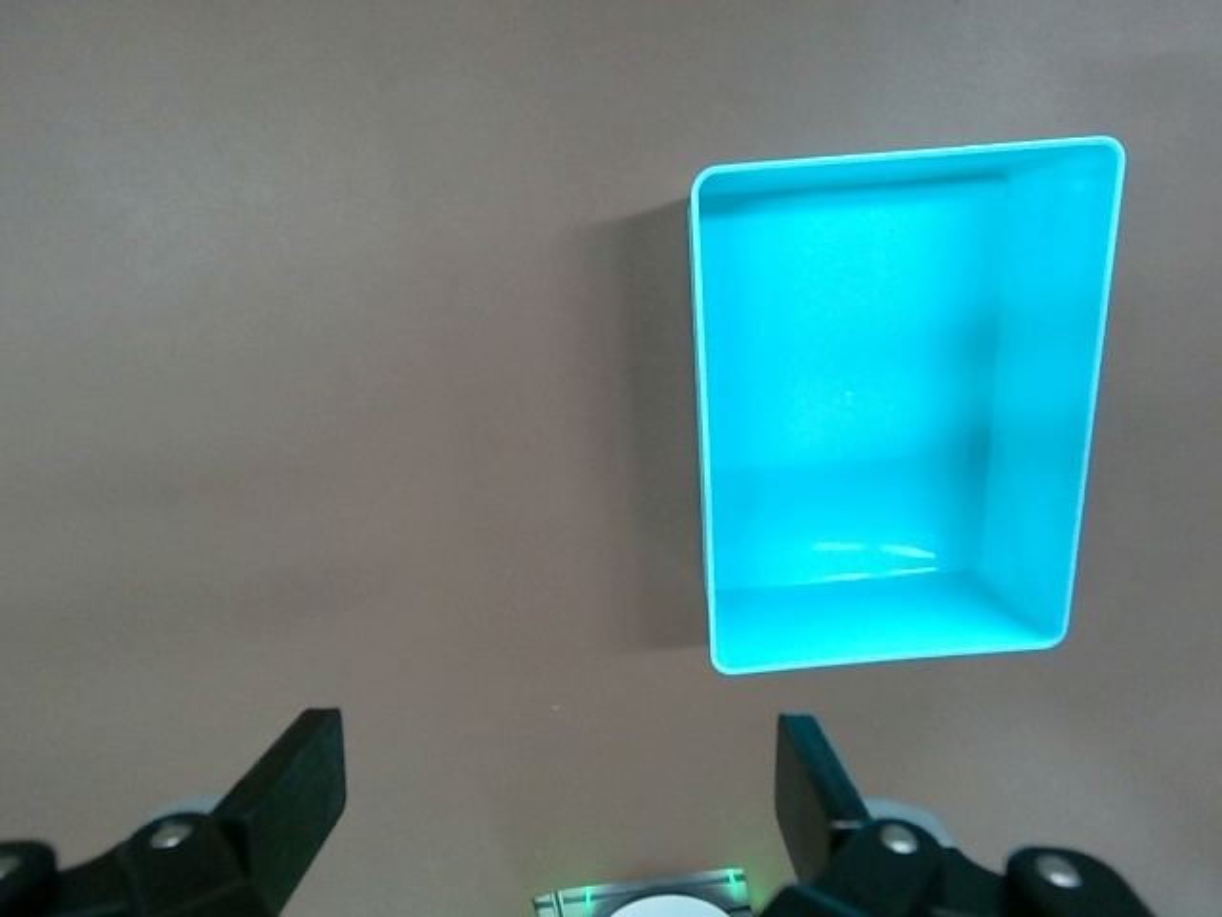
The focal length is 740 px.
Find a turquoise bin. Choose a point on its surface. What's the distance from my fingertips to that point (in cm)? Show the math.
Where the fingertips would meet: pixel (567, 730), depth ≈ 16.4 cm
Turquoise bin: pixel (902, 306), depth ≈ 52.4 cm
Forward = object depth - fingertip depth = 52.4 - 16.4 = 36.0 cm
Right of the fingertips ≈ 21.5 cm
Down from the fingertips ≈ -17.0 cm
Distance = √(forward² + right² + down²) = √(36.0² + 21.5² + (-17.0)²) = 45.2 cm
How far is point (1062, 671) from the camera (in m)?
0.617
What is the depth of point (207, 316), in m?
0.515
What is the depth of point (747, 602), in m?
0.571
